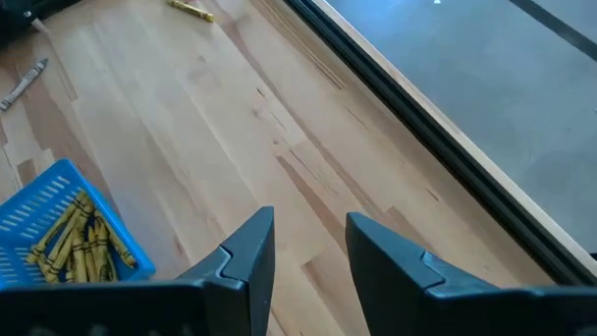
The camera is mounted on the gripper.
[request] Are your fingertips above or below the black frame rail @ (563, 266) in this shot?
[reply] above
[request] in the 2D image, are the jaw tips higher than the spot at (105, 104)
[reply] no
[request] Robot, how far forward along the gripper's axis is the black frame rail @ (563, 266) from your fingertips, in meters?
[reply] ~0.141m
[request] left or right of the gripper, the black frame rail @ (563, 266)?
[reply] right
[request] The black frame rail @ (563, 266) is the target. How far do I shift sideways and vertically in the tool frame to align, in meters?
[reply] 0.237m to the right; 0.128m down
